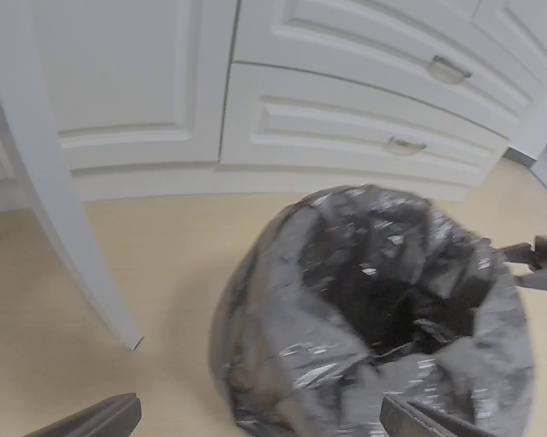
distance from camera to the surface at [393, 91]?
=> 0.465m
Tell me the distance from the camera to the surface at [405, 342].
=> 0.255m
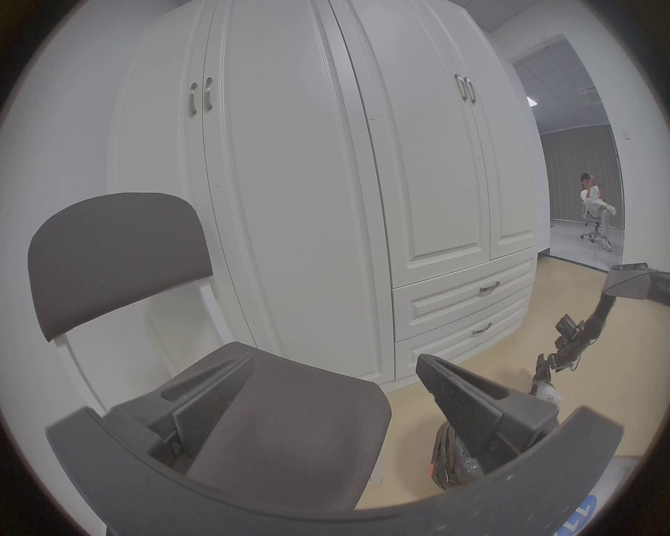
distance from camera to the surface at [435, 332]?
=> 0.541m
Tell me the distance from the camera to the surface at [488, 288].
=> 0.516m
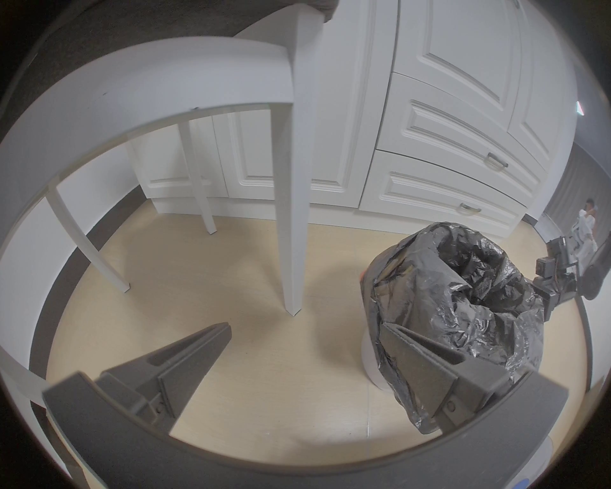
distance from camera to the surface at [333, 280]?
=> 0.402m
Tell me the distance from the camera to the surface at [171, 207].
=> 0.540m
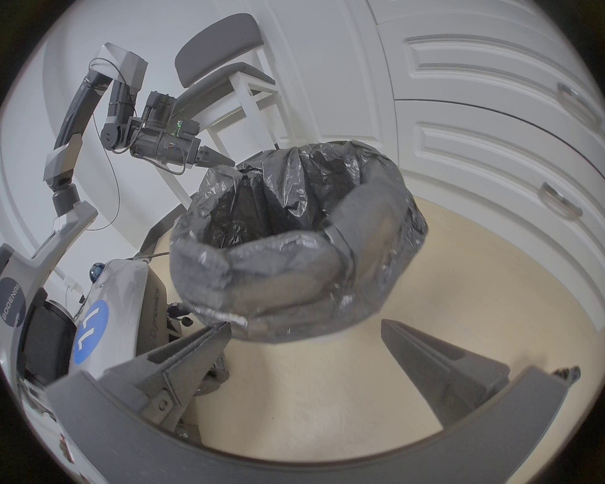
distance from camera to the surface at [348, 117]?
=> 0.415m
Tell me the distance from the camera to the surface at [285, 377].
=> 0.226m
